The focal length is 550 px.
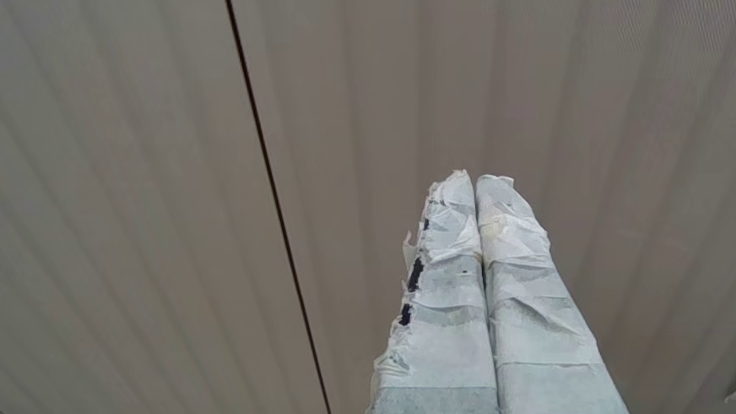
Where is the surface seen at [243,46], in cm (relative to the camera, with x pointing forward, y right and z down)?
(35.0, -7.4, -9.8)

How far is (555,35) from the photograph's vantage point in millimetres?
318

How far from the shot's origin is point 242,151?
40.4 centimetres

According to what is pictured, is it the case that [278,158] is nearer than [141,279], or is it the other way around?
[278,158]

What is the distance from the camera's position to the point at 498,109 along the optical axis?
355mm

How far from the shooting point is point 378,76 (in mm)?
351

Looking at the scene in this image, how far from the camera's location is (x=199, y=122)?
0.39m

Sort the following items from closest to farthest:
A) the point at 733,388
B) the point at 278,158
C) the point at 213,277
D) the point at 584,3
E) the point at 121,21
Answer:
the point at 584,3
the point at 121,21
the point at 278,158
the point at 213,277
the point at 733,388

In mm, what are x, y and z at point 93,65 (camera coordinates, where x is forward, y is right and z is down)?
(375, -173, -90)

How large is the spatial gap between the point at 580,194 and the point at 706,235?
114mm

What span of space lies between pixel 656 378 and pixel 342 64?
46.0 cm

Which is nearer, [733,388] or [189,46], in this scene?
[189,46]

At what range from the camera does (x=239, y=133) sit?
394mm

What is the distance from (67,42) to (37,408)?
0.54 metres

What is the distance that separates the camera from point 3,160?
1.445 feet

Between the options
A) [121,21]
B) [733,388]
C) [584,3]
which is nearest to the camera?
[584,3]

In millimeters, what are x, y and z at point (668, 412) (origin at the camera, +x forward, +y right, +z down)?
(590, 344, 236)

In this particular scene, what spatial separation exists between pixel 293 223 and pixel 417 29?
188mm

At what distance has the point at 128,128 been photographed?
40.4 cm

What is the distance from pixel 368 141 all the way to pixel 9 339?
0.47 metres

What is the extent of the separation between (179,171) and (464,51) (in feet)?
0.74

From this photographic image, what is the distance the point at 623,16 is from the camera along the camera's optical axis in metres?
0.30
